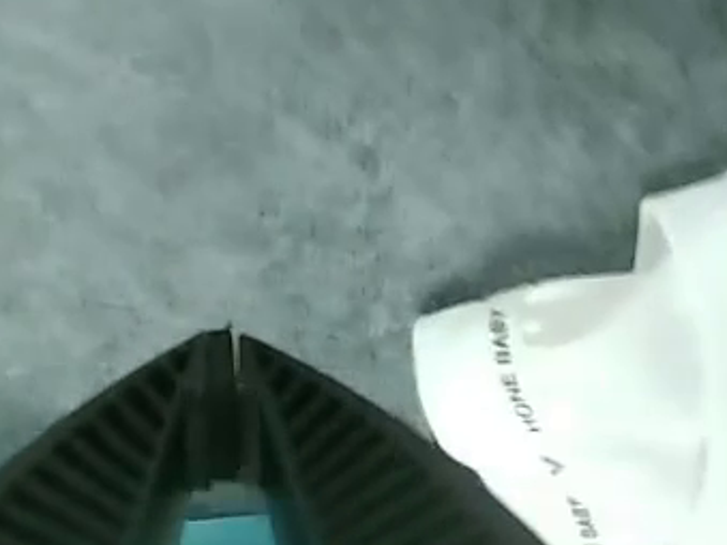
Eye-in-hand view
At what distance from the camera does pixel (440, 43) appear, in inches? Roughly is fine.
9
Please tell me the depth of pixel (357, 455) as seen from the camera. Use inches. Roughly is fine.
4
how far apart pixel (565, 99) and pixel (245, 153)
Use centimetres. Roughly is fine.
8
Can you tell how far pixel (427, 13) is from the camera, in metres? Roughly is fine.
0.22
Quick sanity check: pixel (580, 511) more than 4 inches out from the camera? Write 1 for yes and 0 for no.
1
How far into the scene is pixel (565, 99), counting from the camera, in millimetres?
218
